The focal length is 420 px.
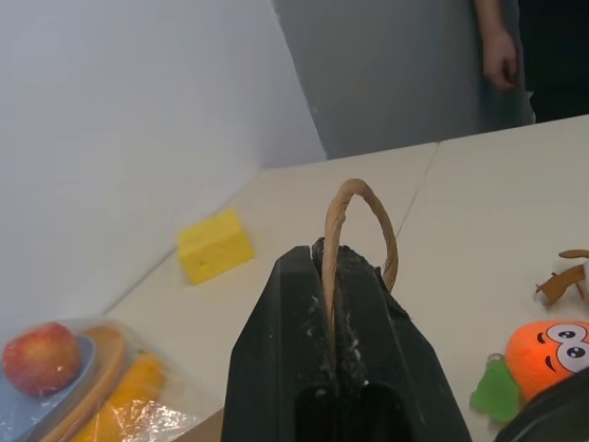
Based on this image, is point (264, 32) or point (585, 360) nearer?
point (585, 360)

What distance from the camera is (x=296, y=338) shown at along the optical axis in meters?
0.062

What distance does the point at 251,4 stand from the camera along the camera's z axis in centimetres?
87.5

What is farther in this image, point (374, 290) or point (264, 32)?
point (264, 32)

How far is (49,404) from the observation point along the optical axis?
0.347 m

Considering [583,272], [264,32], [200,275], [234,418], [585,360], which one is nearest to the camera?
[234,418]

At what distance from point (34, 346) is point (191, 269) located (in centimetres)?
23.1

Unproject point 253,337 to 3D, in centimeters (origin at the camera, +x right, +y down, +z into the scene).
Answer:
(-0.6, 1.8, 6.6)

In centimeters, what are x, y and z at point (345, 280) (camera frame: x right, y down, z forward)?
(0.9, 1.0, 7.4)

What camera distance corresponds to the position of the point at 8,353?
1.258ft

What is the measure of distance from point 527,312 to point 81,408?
0.364 metres

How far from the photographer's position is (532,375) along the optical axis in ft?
0.794

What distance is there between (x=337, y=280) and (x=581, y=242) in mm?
383

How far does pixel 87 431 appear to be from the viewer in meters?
0.317

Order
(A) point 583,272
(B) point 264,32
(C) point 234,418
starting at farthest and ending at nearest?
(B) point 264,32 → (A) point 583,272 → (C) point 234,418

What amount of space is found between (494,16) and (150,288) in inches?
35.73

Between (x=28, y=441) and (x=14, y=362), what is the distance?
0.085 m

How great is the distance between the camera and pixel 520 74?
0.962 m

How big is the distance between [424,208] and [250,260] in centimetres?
24.4

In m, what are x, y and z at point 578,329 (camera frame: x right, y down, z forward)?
(0.168, 0.064, 0.247)

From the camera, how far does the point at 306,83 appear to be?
1.014 m

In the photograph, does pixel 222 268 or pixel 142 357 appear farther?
pixel 222 268

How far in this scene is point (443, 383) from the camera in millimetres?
61
